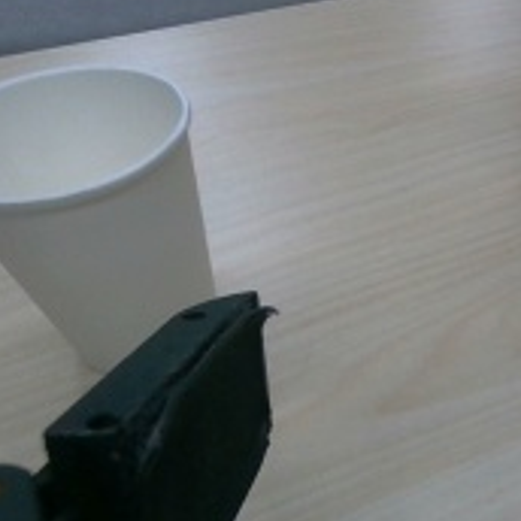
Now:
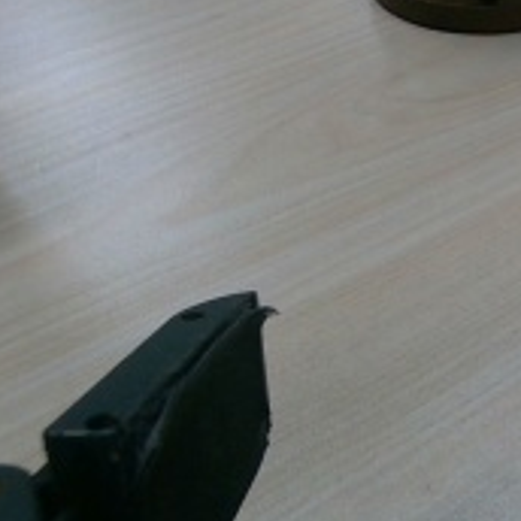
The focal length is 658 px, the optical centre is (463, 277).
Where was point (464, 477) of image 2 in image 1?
out of view
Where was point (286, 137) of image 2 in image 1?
[471, 334]
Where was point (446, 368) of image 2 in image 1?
out of view
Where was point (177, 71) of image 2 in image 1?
[373, 246]
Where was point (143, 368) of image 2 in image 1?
on the gripper
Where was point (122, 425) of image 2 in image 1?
on the gripper
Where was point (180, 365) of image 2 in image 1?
on the gripper
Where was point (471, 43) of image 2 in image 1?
out of view
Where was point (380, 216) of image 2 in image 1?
out of view
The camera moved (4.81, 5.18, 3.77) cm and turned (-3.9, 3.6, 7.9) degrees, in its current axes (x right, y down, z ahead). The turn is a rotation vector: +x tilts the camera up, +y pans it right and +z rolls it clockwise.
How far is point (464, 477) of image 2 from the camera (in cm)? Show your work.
Match in image 1: out of view, so can't triangulate
Depth: about 13.7 cm
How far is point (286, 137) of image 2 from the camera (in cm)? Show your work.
Match in image 1: (471, 334)
Lens distortion: small
With the camera's turn undone = (471, 334) rotated by (3.9, -3.6, -7.9) degrees = (434, 290)
Parallax in y = 290 - 137 = 153 px
Pixels from centre = 290 - 277 = 13 px
Depth = (focal length * move down - pixels from centre * move ahead) / parallax = (658 * 5.18 - 13 * 3.77) / 153 = (3408.44 - 49.01) / 153 = 3359.43 / 153 = 22.0 cm
